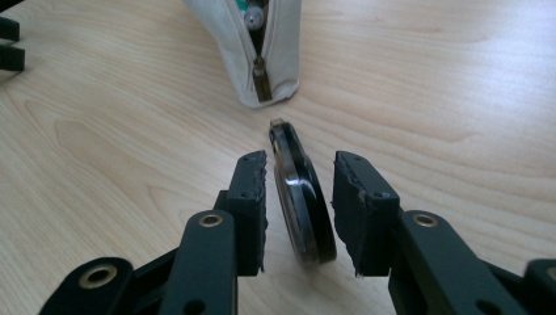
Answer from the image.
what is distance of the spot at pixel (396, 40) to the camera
~0.226 metres
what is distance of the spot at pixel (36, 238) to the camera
~0.172 metres
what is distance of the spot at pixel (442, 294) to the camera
~0.049 metres
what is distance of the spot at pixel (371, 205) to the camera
~0.072 metres
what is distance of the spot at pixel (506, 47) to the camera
~0.200 metres
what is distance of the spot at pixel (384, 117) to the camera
~0.182 metres
